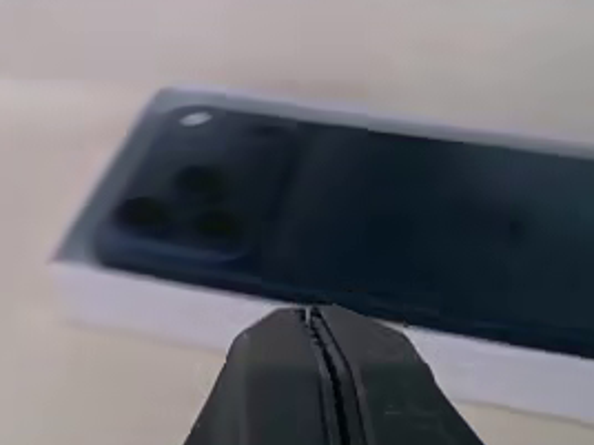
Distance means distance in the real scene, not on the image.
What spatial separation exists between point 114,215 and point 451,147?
3.79 inches

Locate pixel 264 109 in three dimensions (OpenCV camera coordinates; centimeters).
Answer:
(-1.0, -3.4, 27.1)

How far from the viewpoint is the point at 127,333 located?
0.225 m

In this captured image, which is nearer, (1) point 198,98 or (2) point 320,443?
(2) point 320,443

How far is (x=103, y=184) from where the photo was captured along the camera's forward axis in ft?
0.777

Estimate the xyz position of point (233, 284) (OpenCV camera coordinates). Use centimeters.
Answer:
(-1.6, 1.5, 21.2)

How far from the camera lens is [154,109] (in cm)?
27.2

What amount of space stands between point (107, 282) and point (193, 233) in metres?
0.025

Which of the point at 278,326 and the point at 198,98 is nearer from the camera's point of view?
the point at 278,326

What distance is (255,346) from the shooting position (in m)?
0.081

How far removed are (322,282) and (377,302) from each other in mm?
14

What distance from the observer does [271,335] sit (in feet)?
0.274

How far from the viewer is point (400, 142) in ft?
0.831

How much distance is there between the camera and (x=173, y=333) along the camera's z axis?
0.221 meters

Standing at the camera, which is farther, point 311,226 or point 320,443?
point 311,226

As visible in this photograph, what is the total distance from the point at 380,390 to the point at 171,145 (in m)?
0.187

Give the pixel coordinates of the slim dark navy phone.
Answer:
(402,229)

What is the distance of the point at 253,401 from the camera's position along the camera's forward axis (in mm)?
71
